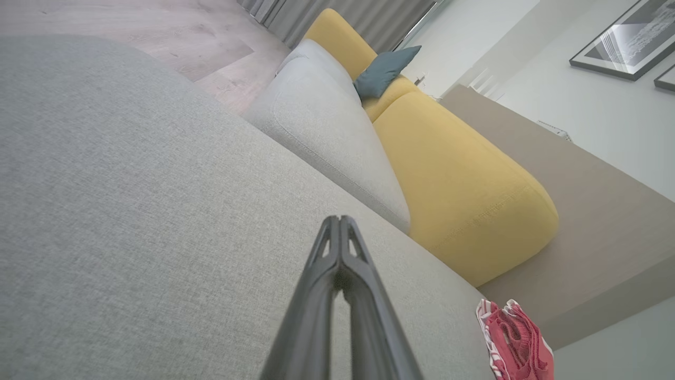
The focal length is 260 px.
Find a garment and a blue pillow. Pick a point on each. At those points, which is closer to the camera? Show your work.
Garment: pixel (513, 343), depth ≈ 42.7 cm
Blue pillow: pixel (385, 72), depth ≈ 177.0 cm
Compare the depths: 42.7 < 177.0
Closer: garment
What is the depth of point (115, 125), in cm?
22.5
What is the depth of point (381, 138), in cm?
143.6
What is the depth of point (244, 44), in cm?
201.0
